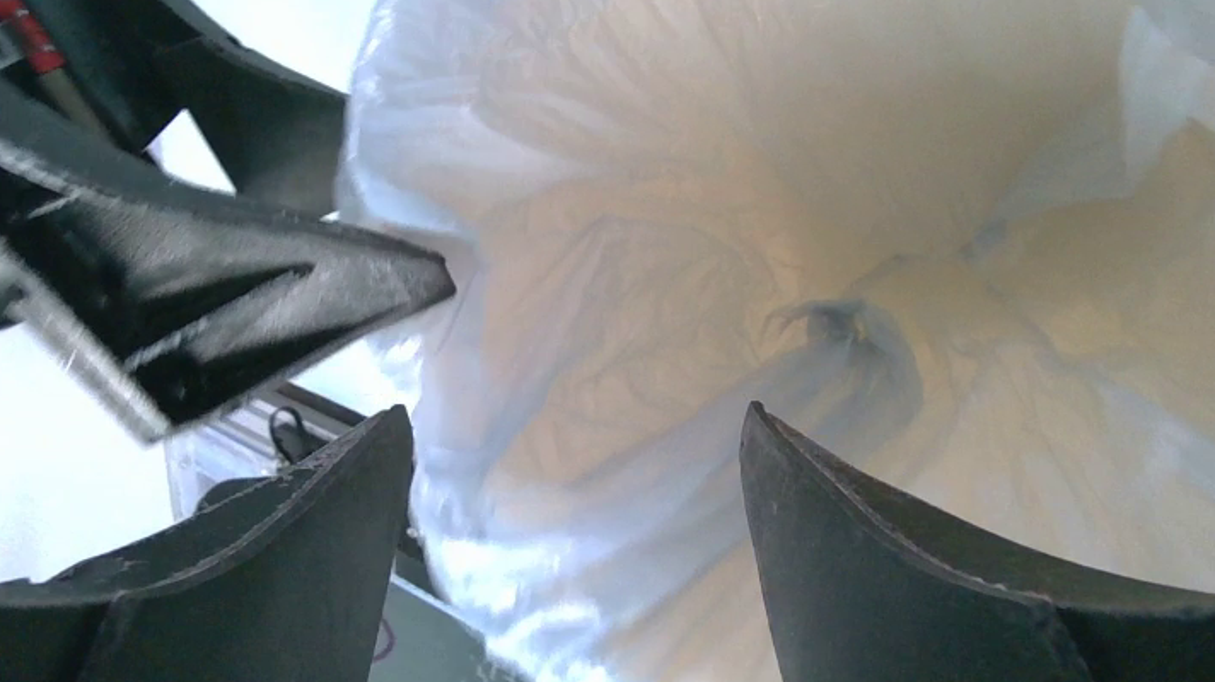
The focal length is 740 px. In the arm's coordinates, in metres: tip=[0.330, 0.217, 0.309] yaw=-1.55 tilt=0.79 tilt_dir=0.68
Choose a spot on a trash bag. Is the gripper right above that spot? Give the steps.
Trash bag: at (1009, 159)
Spot straight below the gripper: (869, 235)
Offset right in the image ≈ 0.059 m
Offset up in the image ≈ 0.041 m
Image right, in the arm's axes = (cos(yaw), sin(yaw)) = (cos(-1.55), sin(-1.55)) = (0.021, -1.000)
Image up, in the arm's axes = (-sin(yaw), cos(yaw)) = (1.000, 0.021)
Move = offset right × image right + offset up × image up = 0.059 × (0.021, -1.000) + 0.041 × (1.000, 0.021) = (0.042, -0.058) m
New position = tip + move = (0.330, 0.217) + (0.042, -0.058) = (0.372, 0.159) m
Length of the move = √(0.042² + (-0.058)²) = 0.072 m
Lined up (within 0.02 m)? 0.072 ≥ 0.02, so no
